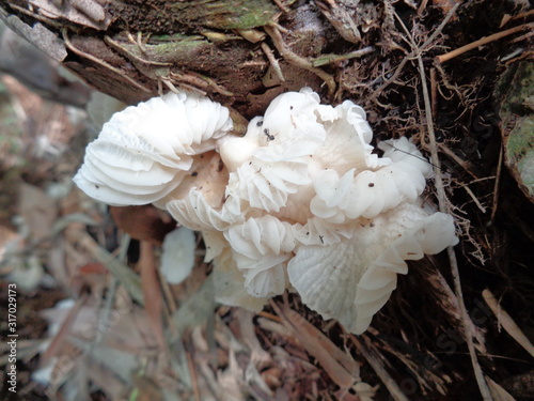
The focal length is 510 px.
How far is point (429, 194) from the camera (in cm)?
14.8
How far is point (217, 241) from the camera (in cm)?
16.4
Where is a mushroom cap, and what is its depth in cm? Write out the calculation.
Position in the image: (366, 263)
Edges: (302, 299), (450, 216)
Span in pixels = √((450 - 302)² + (299 - 216)²) = 170 px
Real span ≈ 4.8 cm
Distance = focal length · real span / span in pixels = 510 · 4.8 / 170 = 14.4 cm
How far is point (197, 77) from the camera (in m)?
0.150
